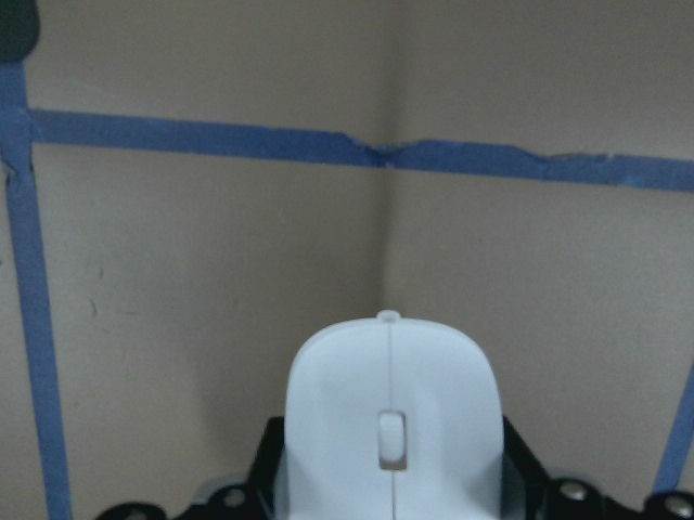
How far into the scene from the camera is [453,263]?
0.17 meters

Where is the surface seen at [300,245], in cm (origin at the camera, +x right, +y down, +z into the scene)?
(-1.8, -0.4, 16.7)

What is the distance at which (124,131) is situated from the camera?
0.15 m

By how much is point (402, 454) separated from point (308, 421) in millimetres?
25

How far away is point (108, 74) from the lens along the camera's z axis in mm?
150

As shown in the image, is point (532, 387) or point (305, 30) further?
point (532, 387)

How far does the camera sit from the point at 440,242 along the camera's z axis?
0.17m

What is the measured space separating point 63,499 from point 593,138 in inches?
9.27

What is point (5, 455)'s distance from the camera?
0.623 feet

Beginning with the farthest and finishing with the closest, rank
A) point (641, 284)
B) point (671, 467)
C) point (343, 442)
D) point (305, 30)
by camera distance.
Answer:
point (671, 467) → point (641, 284) → point (305, 30) → point (343, 442)

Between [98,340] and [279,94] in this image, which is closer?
[279,94]

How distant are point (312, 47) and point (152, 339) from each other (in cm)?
11.2

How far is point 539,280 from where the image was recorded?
0.17 metres

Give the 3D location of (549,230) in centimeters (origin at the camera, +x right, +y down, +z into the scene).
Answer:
(6.5, -0.9, 16.6)

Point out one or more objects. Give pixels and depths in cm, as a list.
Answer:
- mouse (390, 424): 12.3 cm

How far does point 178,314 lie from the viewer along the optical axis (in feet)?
0.57

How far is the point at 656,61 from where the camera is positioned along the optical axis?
0.15m
